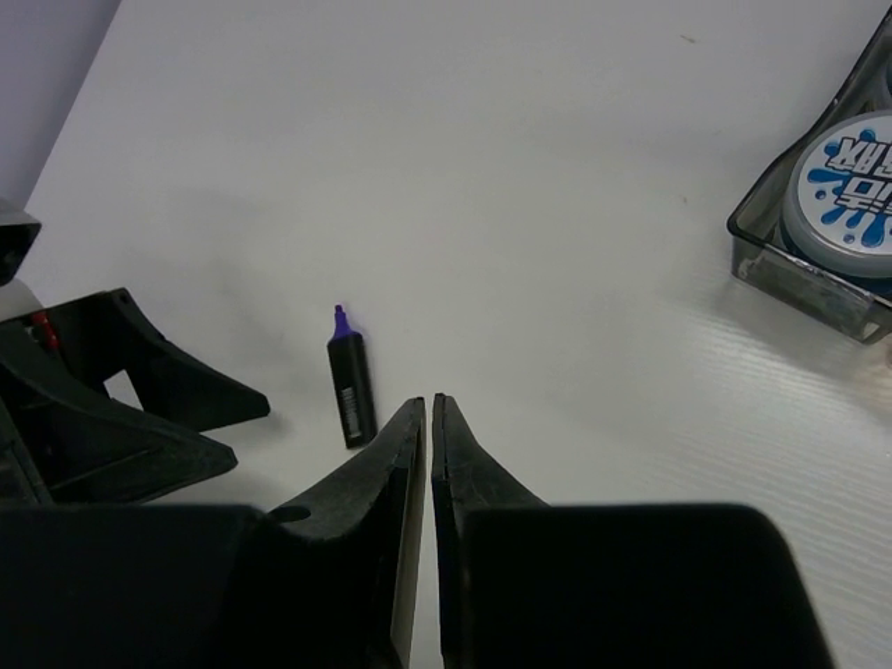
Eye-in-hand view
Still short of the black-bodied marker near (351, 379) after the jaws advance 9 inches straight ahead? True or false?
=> False
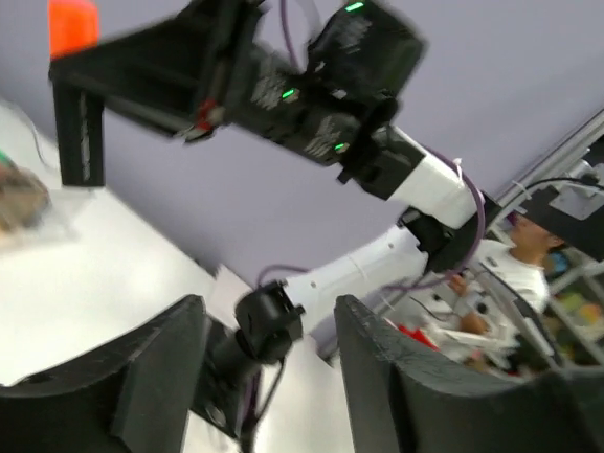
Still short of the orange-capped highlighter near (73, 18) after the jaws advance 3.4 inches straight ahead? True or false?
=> True
